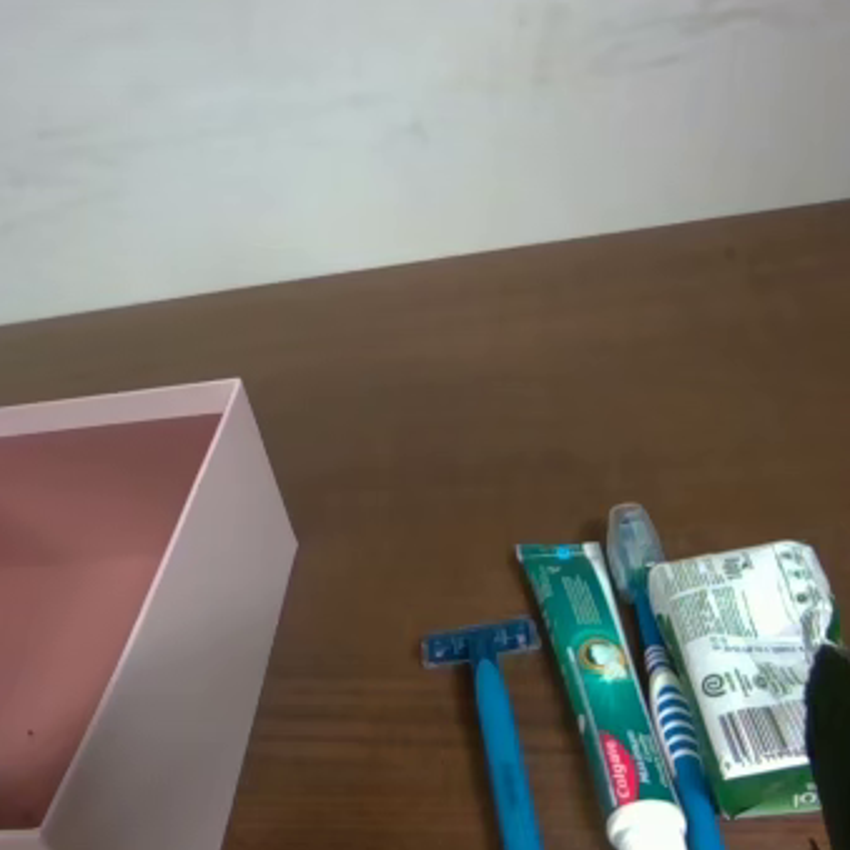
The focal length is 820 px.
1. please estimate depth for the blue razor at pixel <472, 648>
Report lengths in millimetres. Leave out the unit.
296
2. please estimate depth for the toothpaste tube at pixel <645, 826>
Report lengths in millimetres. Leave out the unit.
219
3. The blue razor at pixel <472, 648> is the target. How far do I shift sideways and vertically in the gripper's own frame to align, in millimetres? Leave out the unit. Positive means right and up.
[+43, -130]
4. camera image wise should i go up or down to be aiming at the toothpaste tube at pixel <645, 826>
down
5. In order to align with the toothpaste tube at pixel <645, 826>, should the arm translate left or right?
right
